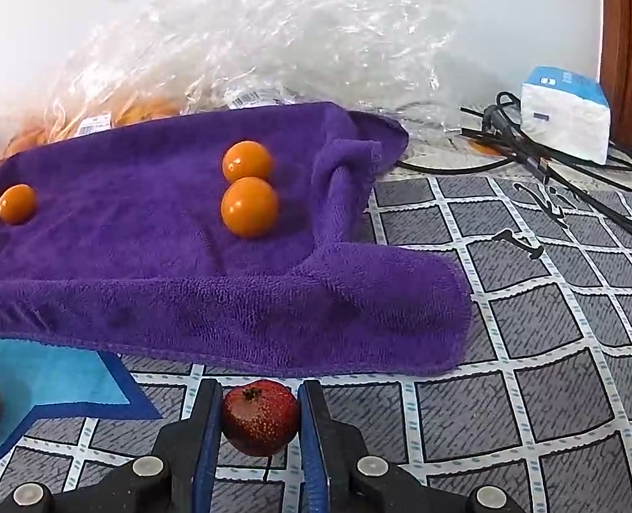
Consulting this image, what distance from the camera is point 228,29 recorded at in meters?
0.360

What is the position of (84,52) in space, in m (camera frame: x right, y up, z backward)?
(-0.247, 0.238, -0.343)

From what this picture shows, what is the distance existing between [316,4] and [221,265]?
0.934ft

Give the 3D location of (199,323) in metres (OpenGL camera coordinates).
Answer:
(-0.044, -0.026, -0.145)

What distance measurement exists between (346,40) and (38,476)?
15.66 inches

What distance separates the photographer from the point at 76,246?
0.730ft

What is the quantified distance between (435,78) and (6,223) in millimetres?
407

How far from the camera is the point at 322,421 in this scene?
0.091 meters

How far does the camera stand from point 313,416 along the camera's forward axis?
0.094 m

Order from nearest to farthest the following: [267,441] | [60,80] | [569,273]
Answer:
[267,441]
[569,273]
[60,80]

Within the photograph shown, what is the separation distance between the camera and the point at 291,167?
0.273 m

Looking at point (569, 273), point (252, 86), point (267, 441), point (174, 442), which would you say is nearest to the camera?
point (174, 442)

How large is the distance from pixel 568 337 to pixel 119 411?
0.192 meters

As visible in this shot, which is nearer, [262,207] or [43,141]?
[262,207]

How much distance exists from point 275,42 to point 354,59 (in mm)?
78

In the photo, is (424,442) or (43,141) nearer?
(424,442)

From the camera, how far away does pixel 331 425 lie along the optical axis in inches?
3.58

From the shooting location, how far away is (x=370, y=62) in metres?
0.348

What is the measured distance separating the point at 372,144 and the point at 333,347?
0.367 ft

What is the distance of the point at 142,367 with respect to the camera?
15.4 centimetres

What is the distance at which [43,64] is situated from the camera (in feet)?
1.287

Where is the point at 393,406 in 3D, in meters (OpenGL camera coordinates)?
(0.030, -0.054, -0.136)

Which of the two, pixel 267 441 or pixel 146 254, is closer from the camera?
pixel 267 441
